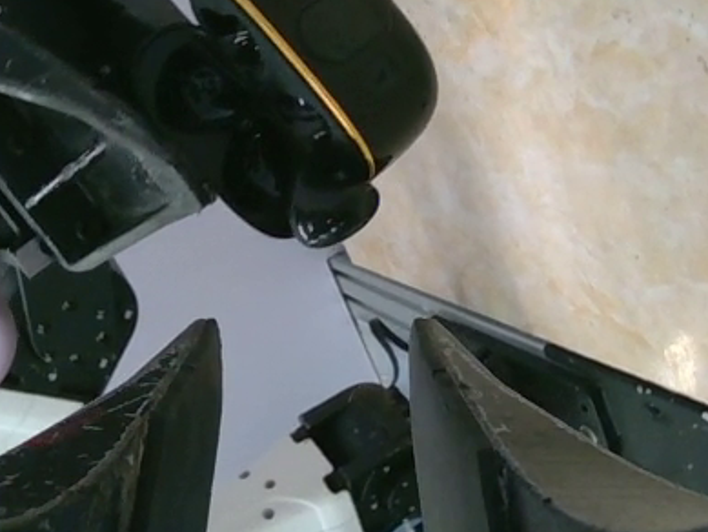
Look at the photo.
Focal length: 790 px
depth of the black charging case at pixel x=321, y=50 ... 14.5 cm
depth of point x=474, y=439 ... 8.9 cm
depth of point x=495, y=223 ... 47.8 cm
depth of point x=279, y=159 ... 16.6 cm
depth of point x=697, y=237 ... 33.1 cm
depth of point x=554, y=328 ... 48.1 cm
